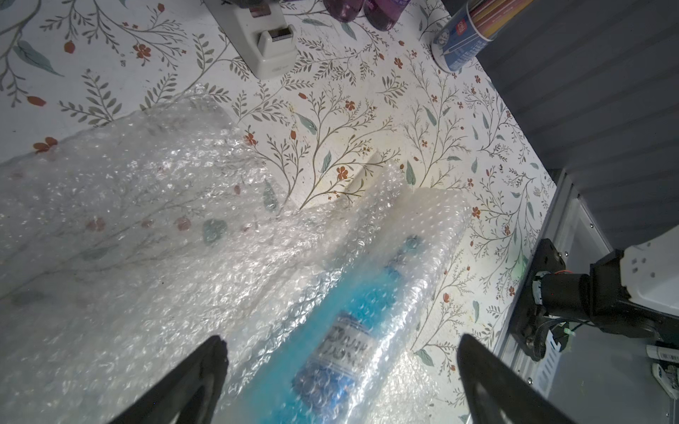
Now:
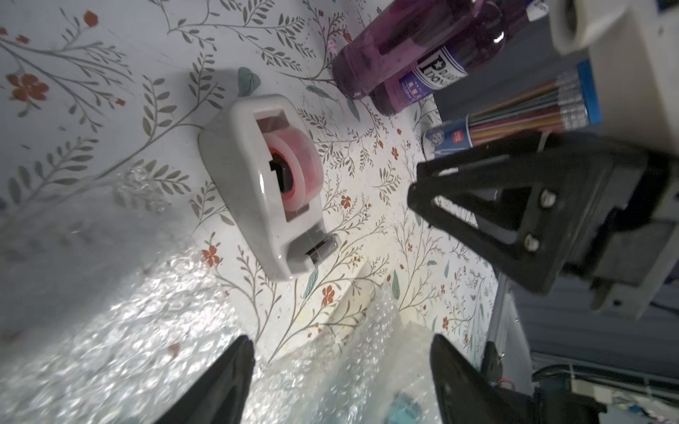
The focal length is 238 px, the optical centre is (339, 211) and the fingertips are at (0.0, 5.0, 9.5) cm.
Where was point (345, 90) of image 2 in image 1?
[336, 13]
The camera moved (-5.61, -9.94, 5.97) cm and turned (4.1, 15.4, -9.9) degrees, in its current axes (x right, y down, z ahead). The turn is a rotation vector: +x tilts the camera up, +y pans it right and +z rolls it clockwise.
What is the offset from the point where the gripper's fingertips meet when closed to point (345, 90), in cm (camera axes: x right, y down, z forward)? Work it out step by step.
Match in image 1: (336, 13)
Lens distortion: small, but non-square pixels can throw off triangulation
Depth by eye ≈ 26.7 cm
Right of the camera ≈ 0.7 cm
Down from the camera ≈ -12.8 cm
From the fingertips = (right, down, depth) − fingertips = (0.7, -12.8, 26.7) − (0.0, 5.0, 9.5) = (0.7, -17.8, 17.2) cm
Between the fingers? no
